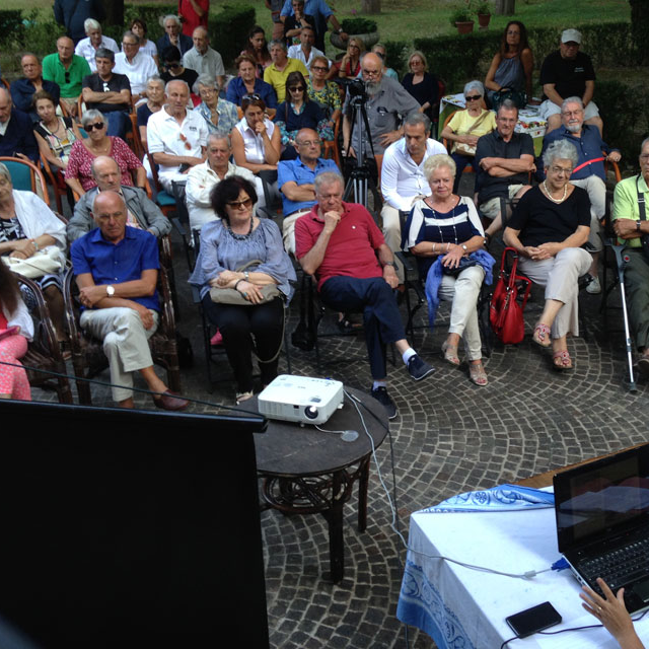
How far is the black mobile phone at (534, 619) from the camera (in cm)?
225.8
